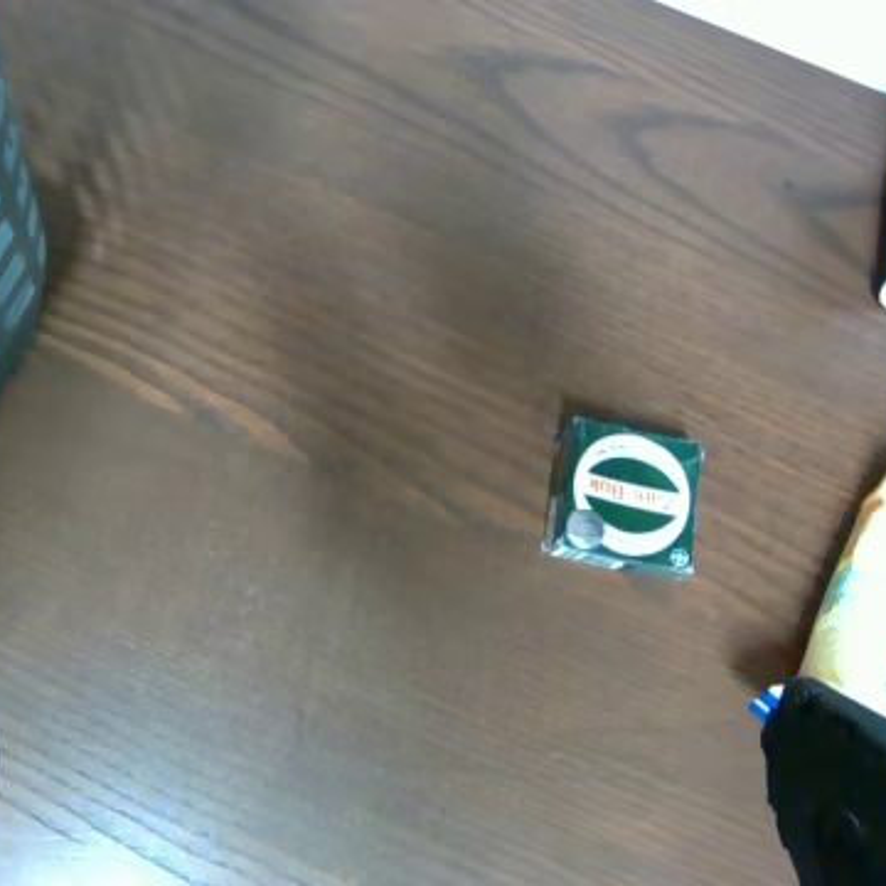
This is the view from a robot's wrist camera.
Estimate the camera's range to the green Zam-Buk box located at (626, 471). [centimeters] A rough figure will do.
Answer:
37 centimeters
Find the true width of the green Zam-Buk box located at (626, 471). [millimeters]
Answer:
65 millimeters
